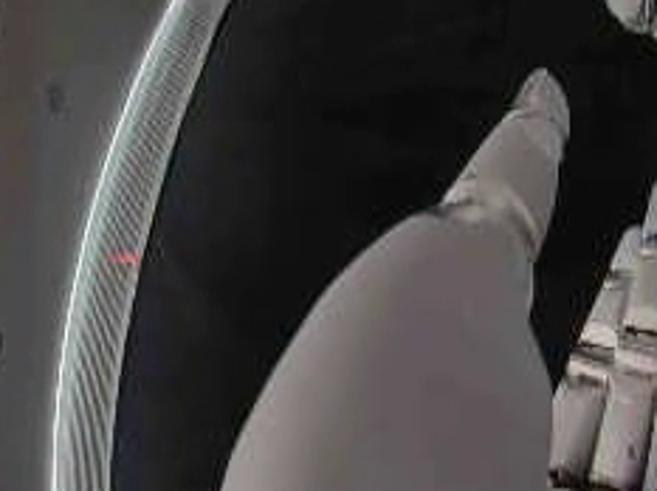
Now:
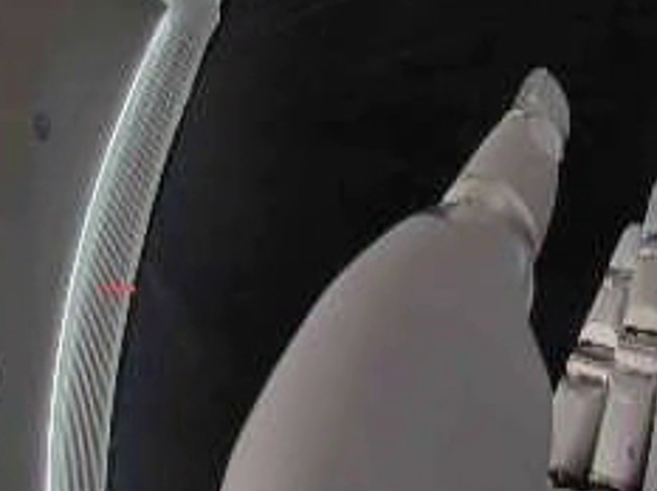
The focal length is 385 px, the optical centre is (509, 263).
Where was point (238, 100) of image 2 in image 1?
[249, 77]
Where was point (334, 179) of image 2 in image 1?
[343, 159]
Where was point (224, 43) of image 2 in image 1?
[236, 21]
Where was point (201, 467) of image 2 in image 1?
[206, 438]
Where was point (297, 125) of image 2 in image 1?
[308, 104]
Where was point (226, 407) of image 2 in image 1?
[233, 380]
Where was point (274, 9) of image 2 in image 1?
out of view
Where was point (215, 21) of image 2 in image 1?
out of view
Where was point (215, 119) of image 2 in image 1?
[226, 96]
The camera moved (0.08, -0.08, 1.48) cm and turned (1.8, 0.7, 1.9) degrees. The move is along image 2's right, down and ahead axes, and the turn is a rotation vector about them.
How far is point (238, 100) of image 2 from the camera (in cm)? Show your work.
Match in image 1: (249, 77)
Lens distortion: too large to triangulate
Depth by eye ≈ 106.0 cm
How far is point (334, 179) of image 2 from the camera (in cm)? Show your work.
Match in image 1: (343, 159)
Lens distortion: too large to triangulate
Depth by eye ≈ 86.9 cm
